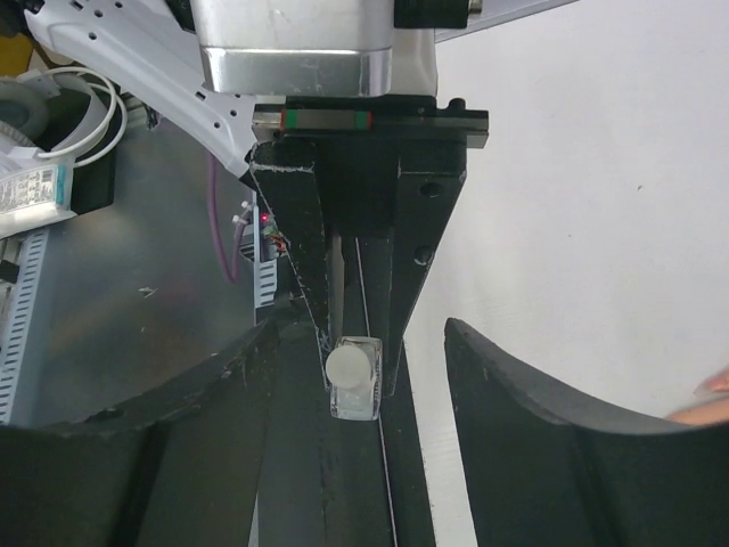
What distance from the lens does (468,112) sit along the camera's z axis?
148 millimetres

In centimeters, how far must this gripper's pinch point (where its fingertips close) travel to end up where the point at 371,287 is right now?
34.5

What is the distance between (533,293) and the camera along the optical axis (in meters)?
0.446

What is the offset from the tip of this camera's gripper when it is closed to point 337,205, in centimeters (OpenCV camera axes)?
(-1.1, -4.9, 4.2)

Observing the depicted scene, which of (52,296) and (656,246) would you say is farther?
(52,296)

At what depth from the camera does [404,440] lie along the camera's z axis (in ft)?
1.396

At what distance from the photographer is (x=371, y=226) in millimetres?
210

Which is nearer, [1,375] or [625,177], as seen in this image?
[625,177]

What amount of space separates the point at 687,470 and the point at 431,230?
0.414 ft

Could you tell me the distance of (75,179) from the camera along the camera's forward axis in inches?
25.72

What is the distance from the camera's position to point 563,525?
67 mm

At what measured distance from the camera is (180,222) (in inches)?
23.60

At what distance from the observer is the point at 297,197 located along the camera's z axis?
0.505 feet

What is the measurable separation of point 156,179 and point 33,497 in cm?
67.9

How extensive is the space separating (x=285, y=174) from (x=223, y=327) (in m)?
0.411

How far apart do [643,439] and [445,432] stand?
0.399m

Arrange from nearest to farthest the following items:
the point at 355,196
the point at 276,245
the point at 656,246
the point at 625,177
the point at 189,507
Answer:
the point at 189,507 < the point at 355,196 < the point at 656,246 < the point at 625,177 < the point at 276,245

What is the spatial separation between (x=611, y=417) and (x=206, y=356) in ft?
1.631

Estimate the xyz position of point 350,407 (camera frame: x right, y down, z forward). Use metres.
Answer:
(-0.006, 0.052, 0.181)

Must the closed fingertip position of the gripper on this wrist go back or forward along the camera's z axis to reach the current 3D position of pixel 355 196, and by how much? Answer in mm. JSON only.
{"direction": "forward", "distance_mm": 34}

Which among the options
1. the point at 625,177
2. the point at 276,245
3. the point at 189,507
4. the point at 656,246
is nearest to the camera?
the point at 189,507

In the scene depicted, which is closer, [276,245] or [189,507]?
[189,507]

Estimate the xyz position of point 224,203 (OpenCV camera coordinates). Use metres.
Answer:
(-0.188, -0.101, 0.592)

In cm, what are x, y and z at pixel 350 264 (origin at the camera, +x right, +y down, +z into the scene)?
(-1.8, -1.6, 51.0)

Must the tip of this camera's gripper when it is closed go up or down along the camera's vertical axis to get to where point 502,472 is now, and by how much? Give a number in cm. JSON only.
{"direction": "down", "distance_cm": 2.1}

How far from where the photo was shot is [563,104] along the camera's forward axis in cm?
52.2

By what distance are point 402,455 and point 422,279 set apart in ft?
0.965
